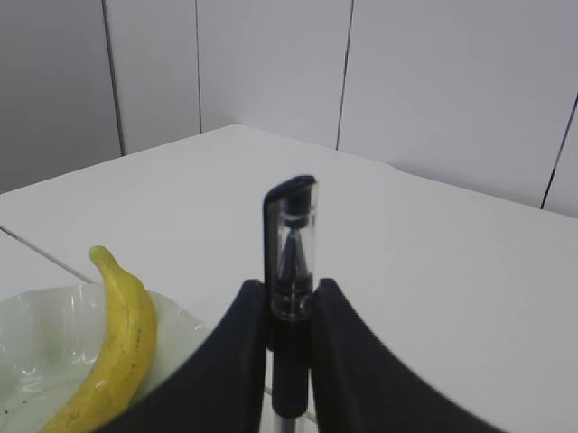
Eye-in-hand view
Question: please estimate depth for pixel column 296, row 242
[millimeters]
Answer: 104 mm

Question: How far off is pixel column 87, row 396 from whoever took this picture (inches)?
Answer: 13 in

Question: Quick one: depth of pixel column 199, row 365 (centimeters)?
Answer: 8 cm

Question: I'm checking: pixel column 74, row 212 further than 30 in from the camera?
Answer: no

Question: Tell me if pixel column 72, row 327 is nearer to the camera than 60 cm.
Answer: yes

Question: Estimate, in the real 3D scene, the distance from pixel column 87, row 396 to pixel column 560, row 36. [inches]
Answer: 29 in

